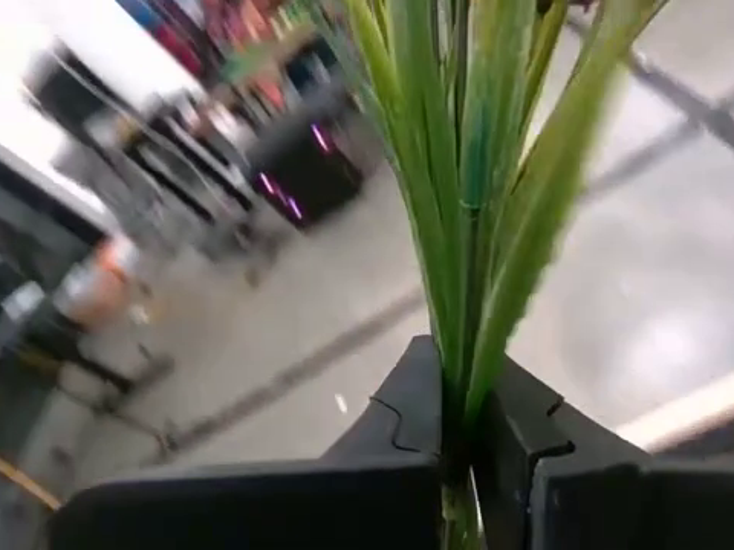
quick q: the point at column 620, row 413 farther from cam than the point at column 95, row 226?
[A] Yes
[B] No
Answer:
B
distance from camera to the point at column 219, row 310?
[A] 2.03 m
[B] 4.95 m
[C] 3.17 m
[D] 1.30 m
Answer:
C
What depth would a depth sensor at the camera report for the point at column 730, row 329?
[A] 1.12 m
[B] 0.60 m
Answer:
A
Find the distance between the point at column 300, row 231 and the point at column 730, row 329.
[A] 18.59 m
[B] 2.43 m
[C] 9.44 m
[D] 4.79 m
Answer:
B
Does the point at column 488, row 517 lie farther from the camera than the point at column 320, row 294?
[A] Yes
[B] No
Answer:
B
